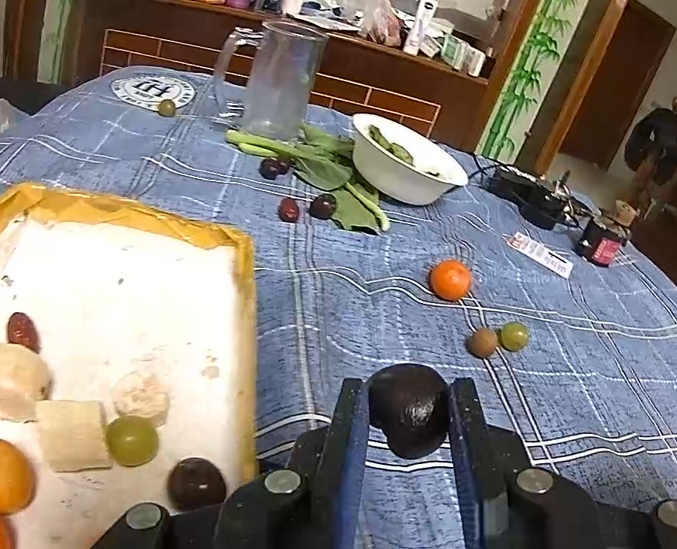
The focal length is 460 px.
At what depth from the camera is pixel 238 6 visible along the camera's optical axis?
1.036 metres

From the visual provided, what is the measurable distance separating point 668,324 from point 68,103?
2.602 feet

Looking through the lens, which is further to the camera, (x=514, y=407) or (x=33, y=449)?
(x=514, y=407)

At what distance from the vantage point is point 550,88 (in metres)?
1.267

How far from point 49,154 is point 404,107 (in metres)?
0.975

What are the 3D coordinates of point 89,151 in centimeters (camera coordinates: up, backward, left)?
(12.1, -41.0, 25.7)

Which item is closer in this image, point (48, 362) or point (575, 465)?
point (48, 362)

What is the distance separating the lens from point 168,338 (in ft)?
0.882

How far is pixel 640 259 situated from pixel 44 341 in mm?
728

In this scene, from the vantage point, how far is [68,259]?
289mm

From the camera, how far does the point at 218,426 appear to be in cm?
23.0

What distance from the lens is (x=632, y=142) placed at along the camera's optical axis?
3044 millimetres

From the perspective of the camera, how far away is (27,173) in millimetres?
351

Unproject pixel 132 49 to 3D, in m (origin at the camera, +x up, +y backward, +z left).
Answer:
(0.602, -1.070, 0.585)

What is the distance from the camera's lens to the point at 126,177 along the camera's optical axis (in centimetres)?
39.3

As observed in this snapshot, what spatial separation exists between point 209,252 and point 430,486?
21.1 centimetres

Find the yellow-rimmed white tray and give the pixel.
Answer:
[242,291]

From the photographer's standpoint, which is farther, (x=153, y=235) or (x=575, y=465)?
(x=153, y=235)
